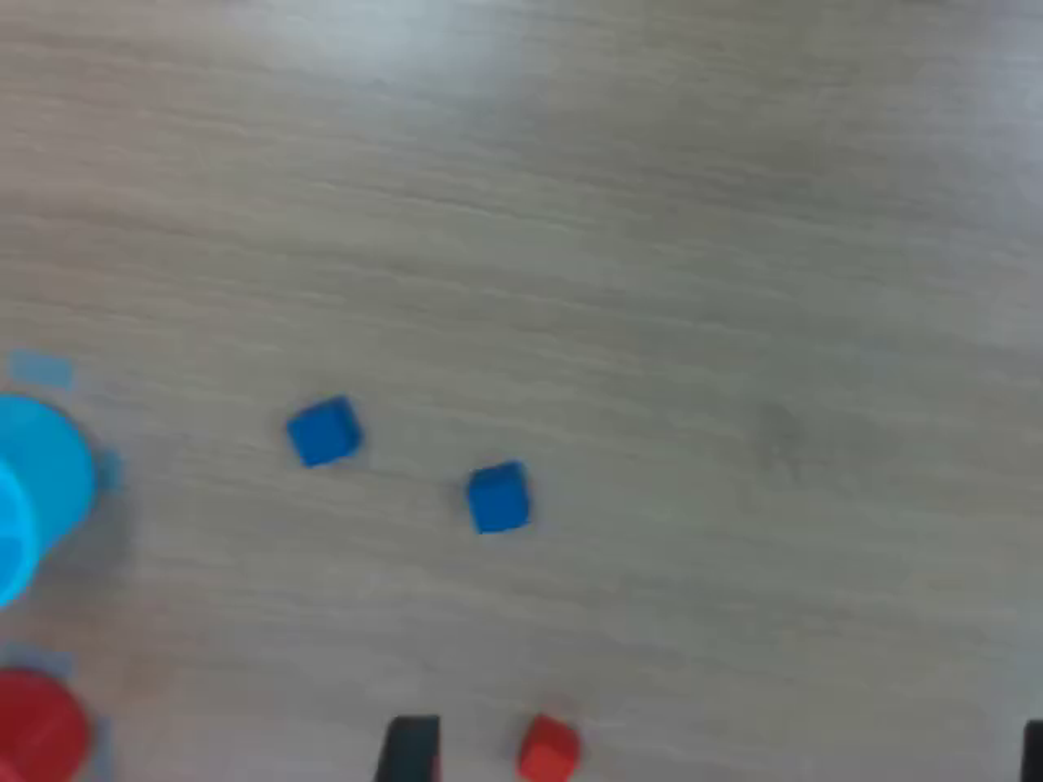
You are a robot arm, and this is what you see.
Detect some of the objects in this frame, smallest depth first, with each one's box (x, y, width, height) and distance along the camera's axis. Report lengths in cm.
1. blue cube: [287, 396, 76, 72]; 48.7 cm
2. blue cube: [466, 461, 64, 73]; 48.8 cm

